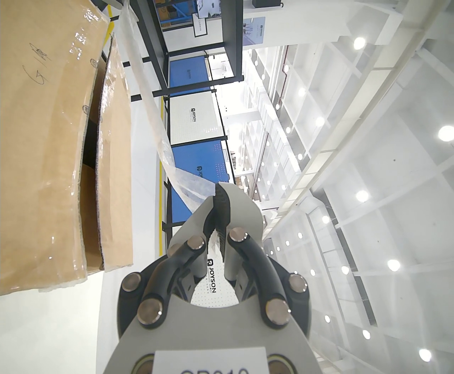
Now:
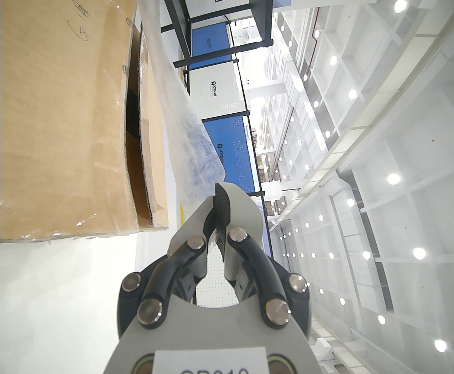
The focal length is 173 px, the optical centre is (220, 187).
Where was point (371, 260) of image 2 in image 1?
[350, 274]
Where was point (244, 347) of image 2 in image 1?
on the gripper
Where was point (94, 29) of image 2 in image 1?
[53, 71]
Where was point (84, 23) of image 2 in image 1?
[42, 67]
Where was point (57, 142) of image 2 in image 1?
[0, 191]
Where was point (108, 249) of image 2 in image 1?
[66, 290]
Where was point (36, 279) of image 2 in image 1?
out of view
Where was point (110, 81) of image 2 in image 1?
[67, 122]
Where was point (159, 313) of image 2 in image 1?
on the gripper
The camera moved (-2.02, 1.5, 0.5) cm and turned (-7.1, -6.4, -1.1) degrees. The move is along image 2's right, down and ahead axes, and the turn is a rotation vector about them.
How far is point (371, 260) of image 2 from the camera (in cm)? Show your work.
Match in image 1: (350, 274)
Lens distortion: too large to triangulate
Depth by eye: about 369.7 cm
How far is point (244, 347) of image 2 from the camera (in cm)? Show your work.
Match in image 1: it moves with the camera, so can't triangulate
Depth by eye: about 5.0 cm
